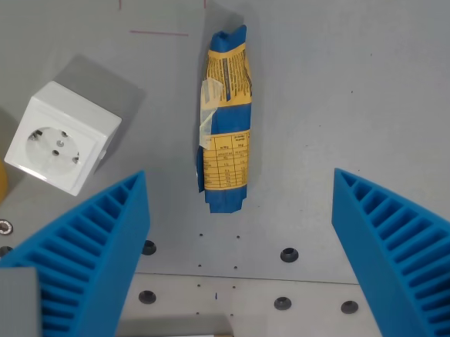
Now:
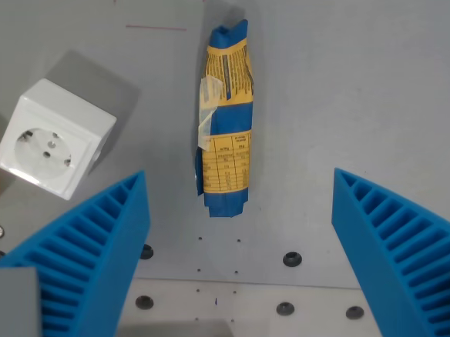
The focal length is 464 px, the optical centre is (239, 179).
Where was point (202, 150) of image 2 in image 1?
[203, 149]
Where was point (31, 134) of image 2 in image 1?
[40, 133]
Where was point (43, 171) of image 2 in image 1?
[52, 168]
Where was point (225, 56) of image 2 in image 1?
[225, 59]
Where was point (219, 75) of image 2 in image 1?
[220, 77]
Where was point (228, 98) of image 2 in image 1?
[228, 100]
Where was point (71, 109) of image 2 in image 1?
[79, 110]
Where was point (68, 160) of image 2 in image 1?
[76, 158]
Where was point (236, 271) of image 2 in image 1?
[235, 267]
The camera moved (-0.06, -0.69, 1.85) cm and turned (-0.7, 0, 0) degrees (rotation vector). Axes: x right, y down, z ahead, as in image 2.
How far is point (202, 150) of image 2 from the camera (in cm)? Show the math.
Match in image 1: (203, 149)
Lens distortion: small
With the camera's turn undone = (203, 149) rotated by (0.7, 0, 0) degrees = (203, 143)
Shift in y = 143 - 150 = -7 px, too small to triangulate
Depth ≈ 36.8 cm
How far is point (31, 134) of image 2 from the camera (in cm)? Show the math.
Match in image 1: (40, 133)
Lens distortion: small
With the camera's turn undone = (40, 133) rotated by (0.7, 0, 0) degrees = (40, 127)
Shift in x = 40 - 31 = 9 px, too small to triangulate
Depth ≈ 35.2 cm
